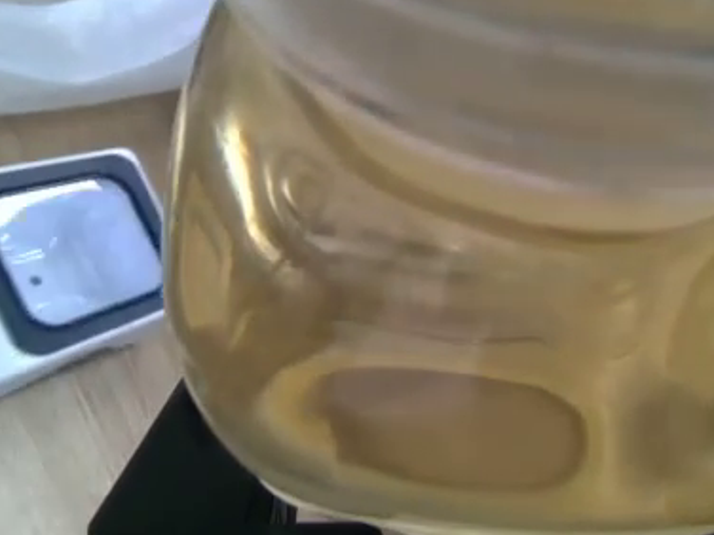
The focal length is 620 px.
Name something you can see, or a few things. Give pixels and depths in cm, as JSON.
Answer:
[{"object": "white scanner", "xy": [23, 289], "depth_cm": 27.7}]

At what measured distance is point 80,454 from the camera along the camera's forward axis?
1.063ft

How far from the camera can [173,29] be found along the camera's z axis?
1.246 ft

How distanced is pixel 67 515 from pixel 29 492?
2.1 cm

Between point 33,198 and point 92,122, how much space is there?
5.04 inches

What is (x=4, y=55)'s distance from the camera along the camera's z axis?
0.30 metres

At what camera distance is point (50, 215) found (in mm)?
295

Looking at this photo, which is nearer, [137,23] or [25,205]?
[25,205]

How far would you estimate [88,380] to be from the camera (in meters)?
0.34

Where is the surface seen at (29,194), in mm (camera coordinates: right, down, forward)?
(-146, -33, 293)

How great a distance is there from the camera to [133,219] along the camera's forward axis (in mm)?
322

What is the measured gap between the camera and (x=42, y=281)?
28.3cm

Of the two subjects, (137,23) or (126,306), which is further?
(137,23)

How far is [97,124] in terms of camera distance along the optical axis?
0.41 m

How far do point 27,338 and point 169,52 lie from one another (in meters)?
0.19

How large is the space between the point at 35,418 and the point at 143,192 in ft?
0.40

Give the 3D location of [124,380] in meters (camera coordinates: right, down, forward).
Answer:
(-0.126, 0.062, 0.356)
